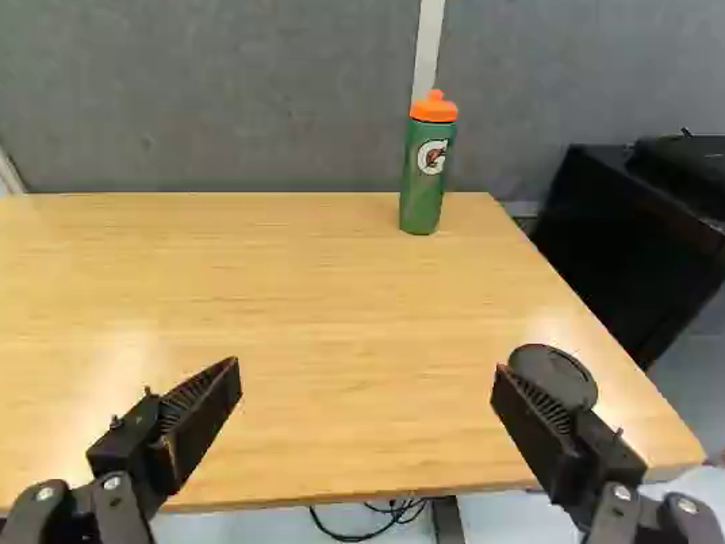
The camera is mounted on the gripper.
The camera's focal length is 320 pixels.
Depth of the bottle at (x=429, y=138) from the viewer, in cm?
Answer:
about 47.5 cm
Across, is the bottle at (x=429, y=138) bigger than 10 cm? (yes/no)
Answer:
no
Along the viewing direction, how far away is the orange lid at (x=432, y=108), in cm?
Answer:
about 45.7 cm
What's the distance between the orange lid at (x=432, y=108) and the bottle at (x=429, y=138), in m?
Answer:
about 0.038 m
